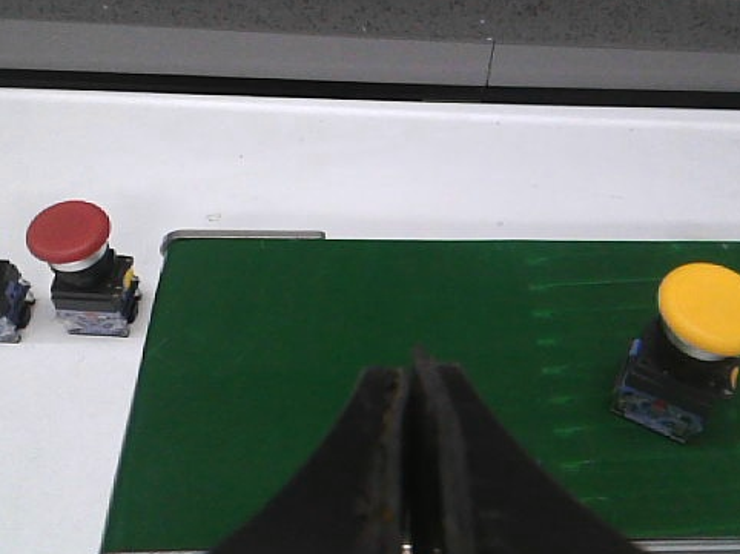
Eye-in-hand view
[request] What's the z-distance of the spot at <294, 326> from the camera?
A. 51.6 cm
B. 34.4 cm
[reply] B
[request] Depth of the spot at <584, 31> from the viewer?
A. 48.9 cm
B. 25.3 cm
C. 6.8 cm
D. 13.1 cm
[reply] A
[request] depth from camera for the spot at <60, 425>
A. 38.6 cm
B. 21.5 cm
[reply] A
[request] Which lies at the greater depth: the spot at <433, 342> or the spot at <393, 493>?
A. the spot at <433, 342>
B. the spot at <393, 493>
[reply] A
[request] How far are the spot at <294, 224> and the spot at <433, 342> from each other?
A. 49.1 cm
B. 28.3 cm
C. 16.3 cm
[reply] C
